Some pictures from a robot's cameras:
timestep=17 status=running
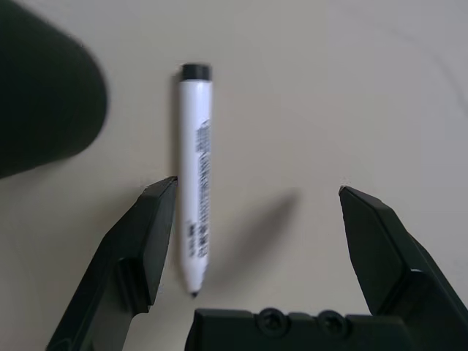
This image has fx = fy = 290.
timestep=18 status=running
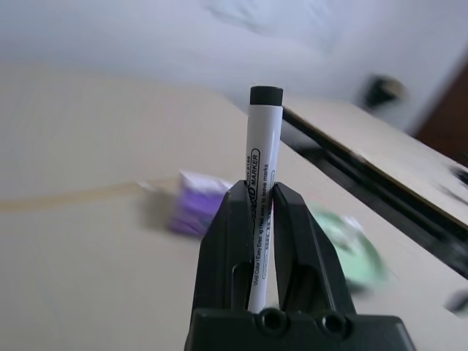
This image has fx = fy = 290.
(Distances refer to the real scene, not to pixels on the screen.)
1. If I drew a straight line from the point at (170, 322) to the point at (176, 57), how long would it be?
Somewhere around 101.9 cm.
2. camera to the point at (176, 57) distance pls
Approximately 112.3 cm.
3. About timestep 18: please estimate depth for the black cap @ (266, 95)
Approximately 11.4 cm.
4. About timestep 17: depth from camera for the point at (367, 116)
Around 13.7 cm.
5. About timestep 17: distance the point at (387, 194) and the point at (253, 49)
It comes to 9.7 cm.
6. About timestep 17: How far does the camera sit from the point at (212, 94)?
Looks like 13.5 cm.
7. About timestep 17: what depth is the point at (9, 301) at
The point at (9, 301) sits about 15.6 cm away.
